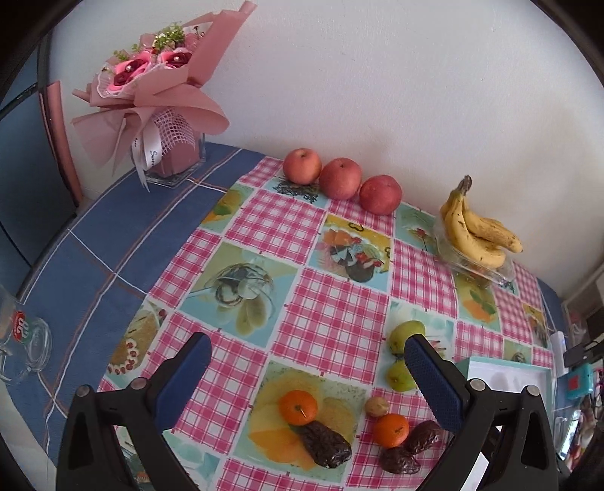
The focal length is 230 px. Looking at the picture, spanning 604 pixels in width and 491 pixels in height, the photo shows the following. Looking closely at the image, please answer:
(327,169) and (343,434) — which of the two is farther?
(327,169)

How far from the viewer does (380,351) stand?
25.6 cm

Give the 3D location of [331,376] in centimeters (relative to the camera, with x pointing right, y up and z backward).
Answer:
(2.8, -12.0, -23.0)

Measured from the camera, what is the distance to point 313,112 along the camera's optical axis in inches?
14.96

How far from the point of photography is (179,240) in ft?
0.981

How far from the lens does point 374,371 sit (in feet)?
0.790

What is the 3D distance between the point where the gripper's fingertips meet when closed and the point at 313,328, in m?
0.135

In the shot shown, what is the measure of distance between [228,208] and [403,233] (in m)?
0.306

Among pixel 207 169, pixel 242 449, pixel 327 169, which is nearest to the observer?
pixel 242 449

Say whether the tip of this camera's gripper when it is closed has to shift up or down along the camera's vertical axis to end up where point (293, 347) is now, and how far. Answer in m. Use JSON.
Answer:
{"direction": "down", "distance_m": 0.055}

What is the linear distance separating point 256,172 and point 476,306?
476 mm

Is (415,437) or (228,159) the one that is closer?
(415,437)

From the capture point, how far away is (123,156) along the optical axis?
228mm

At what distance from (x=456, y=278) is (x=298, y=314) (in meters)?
0.288

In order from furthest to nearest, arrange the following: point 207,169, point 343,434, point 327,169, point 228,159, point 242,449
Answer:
point 228,159
point 207,169
point 327,169
point 343,434
point 242,449

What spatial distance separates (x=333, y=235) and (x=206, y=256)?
0.187 m

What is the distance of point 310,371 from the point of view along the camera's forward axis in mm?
231

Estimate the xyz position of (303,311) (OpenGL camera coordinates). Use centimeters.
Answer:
(-0.3, -5.4, -27.0)

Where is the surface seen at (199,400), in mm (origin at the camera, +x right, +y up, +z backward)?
(-109, -137, -189)

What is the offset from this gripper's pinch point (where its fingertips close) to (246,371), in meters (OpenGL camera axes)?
(-0.062, -0.076, -0.088)

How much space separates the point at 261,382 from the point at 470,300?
34.6 centimetres

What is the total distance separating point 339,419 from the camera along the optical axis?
0.665 ft

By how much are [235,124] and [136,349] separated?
1.563ft

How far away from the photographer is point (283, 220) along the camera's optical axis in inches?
13.59

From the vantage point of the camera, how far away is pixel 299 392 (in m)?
0.197

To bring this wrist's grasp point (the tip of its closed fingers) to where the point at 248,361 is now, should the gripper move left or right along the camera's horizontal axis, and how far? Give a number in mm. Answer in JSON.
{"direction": "left", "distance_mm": 61}

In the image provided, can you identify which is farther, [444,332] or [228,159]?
[228,159]
